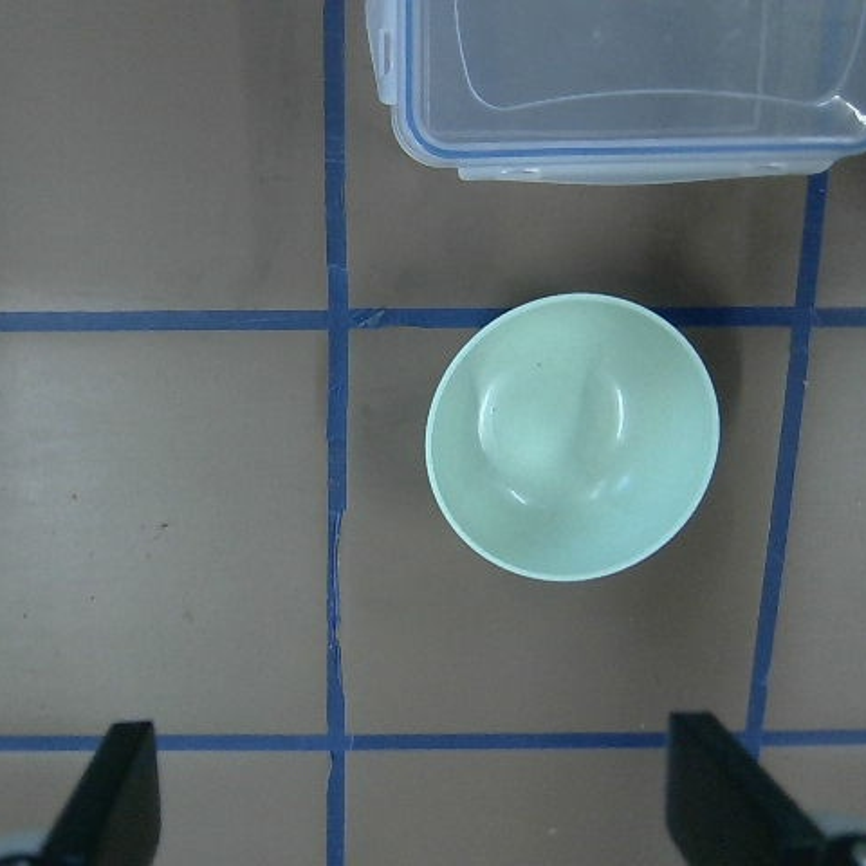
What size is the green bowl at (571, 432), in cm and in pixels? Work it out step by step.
True size ≈ 13.3 cm
Edge pixels: (426, 437), (718, 437)
Size in pixels = 718 − 426 = 292 px
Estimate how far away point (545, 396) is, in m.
0.429
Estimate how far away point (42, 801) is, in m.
0.485
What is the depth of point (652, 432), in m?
0.412
